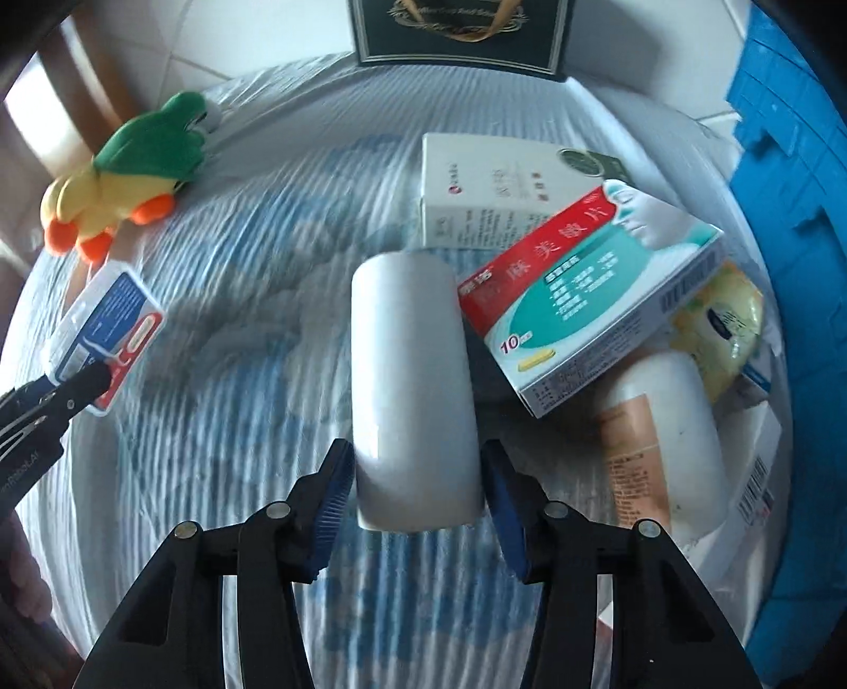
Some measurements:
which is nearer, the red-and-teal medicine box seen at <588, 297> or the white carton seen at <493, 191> The red-and-teal medicine box is nearer.
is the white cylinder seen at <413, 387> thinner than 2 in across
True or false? true
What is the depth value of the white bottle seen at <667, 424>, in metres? Close to 0.091 m.
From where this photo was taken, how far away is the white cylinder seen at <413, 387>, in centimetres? It's 10.1 cm away.
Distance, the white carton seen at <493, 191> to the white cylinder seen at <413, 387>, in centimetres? They're about 11.3 cm apart.
